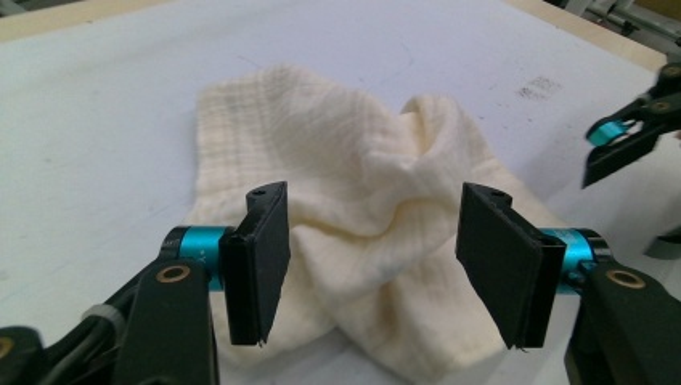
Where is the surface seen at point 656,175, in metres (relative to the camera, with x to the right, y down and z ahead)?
(0.234, -0.013, 0.257)

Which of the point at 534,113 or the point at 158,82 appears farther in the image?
the point at 534,113

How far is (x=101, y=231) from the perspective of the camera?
17.5cm

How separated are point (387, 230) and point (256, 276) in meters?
0.10

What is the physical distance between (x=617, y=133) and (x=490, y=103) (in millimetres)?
113

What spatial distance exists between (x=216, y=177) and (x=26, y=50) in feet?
0.63

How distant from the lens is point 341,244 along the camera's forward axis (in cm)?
16.3

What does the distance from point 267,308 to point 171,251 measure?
2.5 centimetres

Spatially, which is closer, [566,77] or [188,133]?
[188,133]

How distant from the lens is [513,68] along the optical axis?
0.33 m

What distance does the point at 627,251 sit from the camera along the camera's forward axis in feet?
0.69

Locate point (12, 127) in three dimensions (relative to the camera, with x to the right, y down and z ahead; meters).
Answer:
(-0.197, -0.039, 0.208)

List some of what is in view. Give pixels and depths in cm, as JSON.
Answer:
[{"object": "cloth", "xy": [370, 217], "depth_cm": 16.0}]

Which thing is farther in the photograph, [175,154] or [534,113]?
[534,113]

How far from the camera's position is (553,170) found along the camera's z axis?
9.66 inches

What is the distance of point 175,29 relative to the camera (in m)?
0.29

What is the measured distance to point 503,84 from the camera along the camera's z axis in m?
0.31

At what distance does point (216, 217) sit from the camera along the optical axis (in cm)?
18.0
